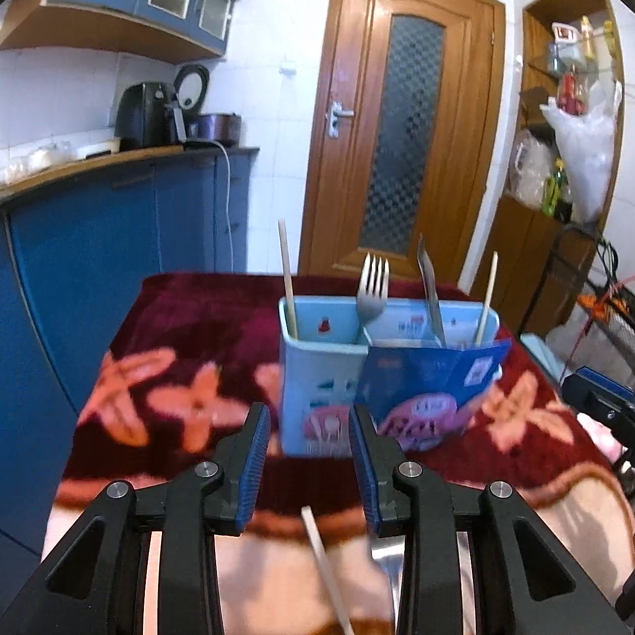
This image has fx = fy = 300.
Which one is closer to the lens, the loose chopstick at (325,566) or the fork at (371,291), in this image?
the loose chopstick
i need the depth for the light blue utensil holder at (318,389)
approximately 7.7 in
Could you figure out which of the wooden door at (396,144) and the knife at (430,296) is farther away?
the wooden door
